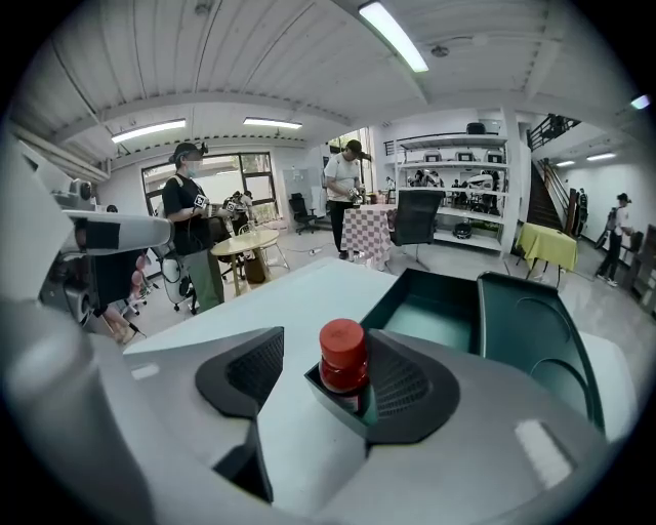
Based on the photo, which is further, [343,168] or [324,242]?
[324,242]

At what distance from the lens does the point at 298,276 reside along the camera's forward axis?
40.5 centimetres

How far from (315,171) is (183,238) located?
482.5 cm

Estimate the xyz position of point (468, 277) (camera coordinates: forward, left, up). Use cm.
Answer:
(154.0, -179.1, -24.9)

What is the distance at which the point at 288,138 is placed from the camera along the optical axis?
418.3cm

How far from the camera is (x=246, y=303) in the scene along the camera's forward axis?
0.320 meters

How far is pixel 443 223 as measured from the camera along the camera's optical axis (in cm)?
282.5

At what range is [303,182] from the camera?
4.574m

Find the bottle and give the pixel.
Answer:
(343, 364)

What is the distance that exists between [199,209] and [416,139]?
3.217 metres

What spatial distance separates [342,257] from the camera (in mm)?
2468

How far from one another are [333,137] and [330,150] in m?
1.870

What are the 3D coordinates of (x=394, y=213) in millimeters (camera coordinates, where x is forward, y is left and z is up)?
(1723, -804, 521)

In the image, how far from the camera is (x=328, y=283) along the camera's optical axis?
1.194ft

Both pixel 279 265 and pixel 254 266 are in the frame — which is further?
pixel 279 265

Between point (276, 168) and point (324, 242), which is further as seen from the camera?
point (276, 168)

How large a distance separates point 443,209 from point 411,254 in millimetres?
1168

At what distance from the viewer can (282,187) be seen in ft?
13.876
